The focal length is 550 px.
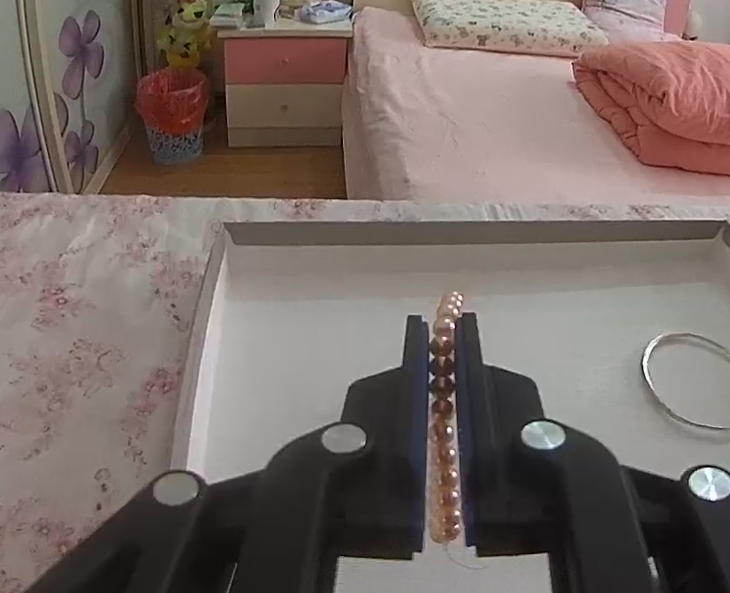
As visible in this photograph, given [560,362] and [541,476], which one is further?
[560,362]

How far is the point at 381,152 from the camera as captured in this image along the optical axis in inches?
43.84

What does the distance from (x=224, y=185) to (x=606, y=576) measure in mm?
1787

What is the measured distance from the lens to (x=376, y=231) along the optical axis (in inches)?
11.50

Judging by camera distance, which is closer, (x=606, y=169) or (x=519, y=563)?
(x=519, y=563)

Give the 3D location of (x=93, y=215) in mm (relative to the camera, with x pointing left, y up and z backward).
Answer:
(188, 48, -338)

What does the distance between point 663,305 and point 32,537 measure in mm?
344

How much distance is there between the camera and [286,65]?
5.614 ft

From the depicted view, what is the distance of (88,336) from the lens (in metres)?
0.259

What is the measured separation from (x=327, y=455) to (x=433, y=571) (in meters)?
0.133

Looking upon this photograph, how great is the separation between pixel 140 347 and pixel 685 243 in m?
0.332

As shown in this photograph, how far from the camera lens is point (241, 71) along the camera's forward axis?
171.5cm

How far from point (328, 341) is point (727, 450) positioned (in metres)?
0.203

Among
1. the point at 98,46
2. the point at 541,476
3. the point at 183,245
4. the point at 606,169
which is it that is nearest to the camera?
the point at 541,476

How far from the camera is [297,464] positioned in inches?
3.02

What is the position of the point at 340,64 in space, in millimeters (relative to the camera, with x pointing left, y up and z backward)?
(96, 775, -1713)

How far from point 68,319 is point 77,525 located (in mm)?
122

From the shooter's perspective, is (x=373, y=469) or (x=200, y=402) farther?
(x=200, y=402)

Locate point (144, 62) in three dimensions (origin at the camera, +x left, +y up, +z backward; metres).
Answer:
(0.925, 0.896, -1.928)

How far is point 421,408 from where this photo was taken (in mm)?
91

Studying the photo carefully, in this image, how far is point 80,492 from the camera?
0.640 ft

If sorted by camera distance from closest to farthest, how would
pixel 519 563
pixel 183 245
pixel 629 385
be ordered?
pixel 519 563
pixel 629 385
pixel 183 245

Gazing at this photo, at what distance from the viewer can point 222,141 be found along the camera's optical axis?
193.6 centimetres
